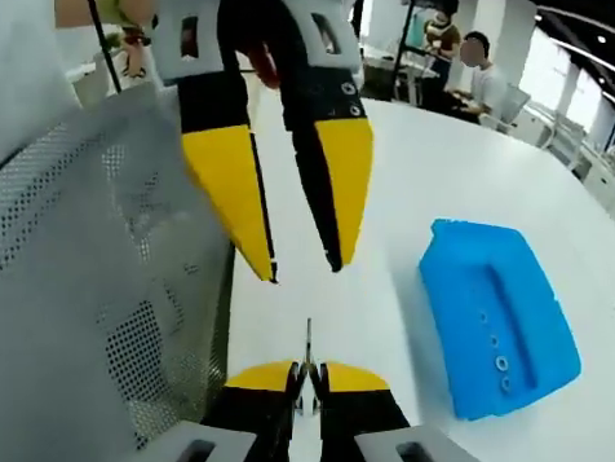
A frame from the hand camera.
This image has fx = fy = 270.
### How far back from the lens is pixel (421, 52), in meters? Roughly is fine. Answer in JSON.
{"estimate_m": 1.44}

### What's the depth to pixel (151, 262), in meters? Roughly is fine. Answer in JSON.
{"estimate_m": 0.18}

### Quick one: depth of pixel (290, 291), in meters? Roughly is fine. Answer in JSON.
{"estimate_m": 0.22}

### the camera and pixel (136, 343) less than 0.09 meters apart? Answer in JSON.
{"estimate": false}

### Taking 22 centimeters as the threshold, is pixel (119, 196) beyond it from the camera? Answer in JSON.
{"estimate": false}

